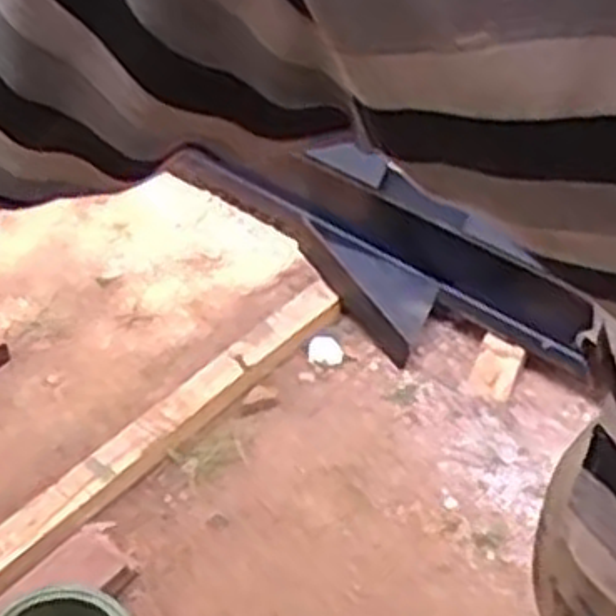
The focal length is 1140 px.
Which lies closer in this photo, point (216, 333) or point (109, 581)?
point (109, 581)

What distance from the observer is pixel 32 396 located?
1.748m

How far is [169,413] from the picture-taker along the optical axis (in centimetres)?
166.0

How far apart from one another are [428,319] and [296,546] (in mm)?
513

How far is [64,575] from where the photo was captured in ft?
4.727

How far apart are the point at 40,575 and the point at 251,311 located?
0.653m

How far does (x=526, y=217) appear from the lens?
0.954ft

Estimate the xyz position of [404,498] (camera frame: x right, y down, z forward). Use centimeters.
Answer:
(13.5, 26.6, 158.6)

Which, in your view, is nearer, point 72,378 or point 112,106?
point 112,106

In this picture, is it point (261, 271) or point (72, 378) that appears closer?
point (72, 378)

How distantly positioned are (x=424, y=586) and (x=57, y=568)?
47.4cm

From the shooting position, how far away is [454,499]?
1.577 m

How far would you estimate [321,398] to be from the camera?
68.97 inches

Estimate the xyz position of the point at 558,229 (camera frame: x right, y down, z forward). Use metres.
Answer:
(0.062, -0.019, 0.289)

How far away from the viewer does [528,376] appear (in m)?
1.761

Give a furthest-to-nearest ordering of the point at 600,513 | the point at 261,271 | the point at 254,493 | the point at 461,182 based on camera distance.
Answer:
the point at 261,271
the point at 254,493
the point at 600,513
the point at 461,182

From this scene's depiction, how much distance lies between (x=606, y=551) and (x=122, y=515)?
3.658ft

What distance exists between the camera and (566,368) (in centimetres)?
177.0

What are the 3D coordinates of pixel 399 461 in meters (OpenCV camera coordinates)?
(0.133, 0.223, 1.650)

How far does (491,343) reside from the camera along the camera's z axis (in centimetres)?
180.5

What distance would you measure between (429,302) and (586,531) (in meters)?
1.359

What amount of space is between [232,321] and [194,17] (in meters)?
1.655

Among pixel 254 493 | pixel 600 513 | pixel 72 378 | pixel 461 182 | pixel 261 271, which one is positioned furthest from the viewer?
pixel 261 271
